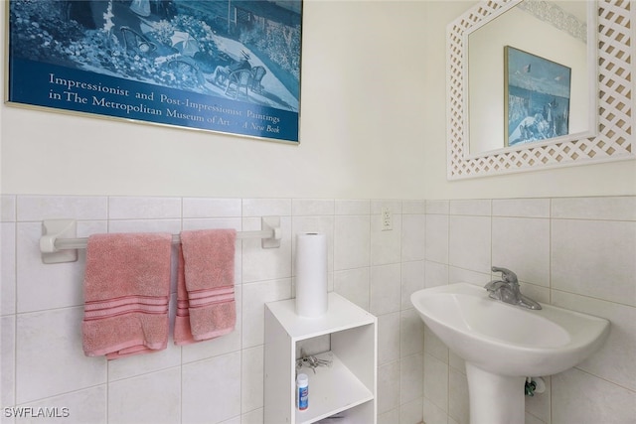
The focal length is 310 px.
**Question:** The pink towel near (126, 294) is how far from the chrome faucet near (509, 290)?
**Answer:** It comes to 42.4 inches.

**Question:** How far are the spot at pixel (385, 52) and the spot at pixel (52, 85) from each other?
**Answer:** Roughly 42.1 inches.

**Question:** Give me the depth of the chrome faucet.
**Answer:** I'd say 37.7 inches.

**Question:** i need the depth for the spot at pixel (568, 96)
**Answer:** Approximately 35.4 inches.

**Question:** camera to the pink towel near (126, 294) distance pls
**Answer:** Roughly 29.9 inches.

